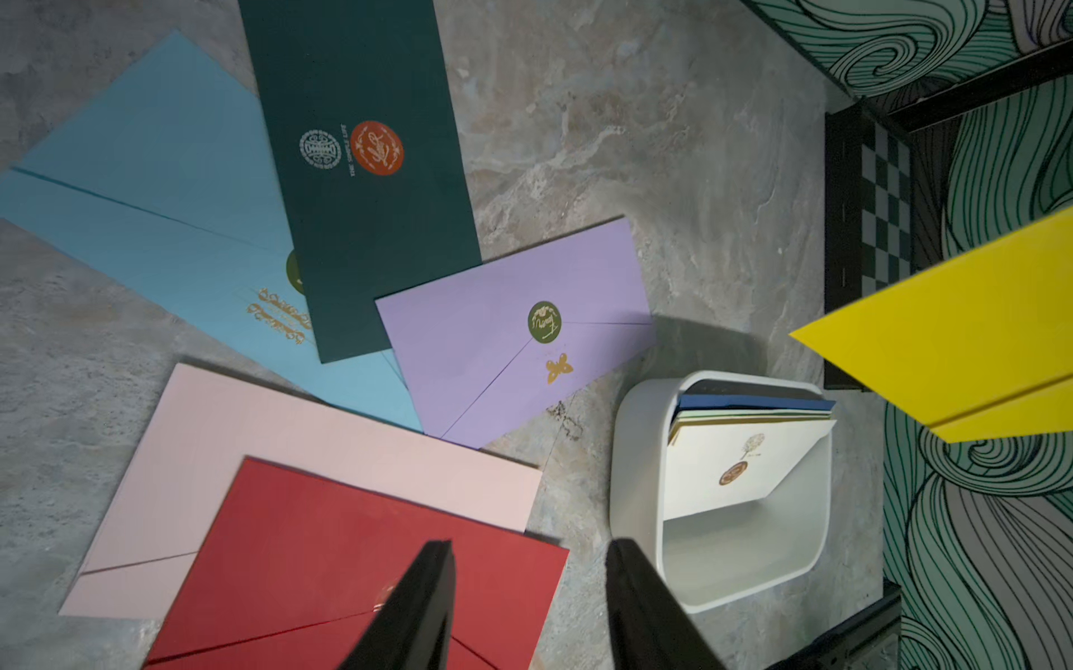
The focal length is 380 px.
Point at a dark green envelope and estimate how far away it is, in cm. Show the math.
Location: (348, 59)
Edges: (279, 182), (457, 142)
Size in pixels = √((457 − 279)² + (182 − 142)²) = 182 px
Real size ≈ 10.9 cm
Distance = focal length × real size / size in pixels = 380 × 10.9 / 182 = 22.8 cm
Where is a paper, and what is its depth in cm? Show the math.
Location: (508, 333)
Edges: (501, 258), (551, 405)
Size in pixels = √((551 − 501)² + (405 − 258)²) = 155 px
Real size ≈ 10.9 cm
Distance = focal length × real size / size in pixels = 380 × 10.9 / 155 = 26.7 cm
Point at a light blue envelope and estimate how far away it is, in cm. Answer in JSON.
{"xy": [147, 187], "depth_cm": 17.8}
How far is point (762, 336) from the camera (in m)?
0.434
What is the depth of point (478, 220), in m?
0.262
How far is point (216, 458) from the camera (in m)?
0.193
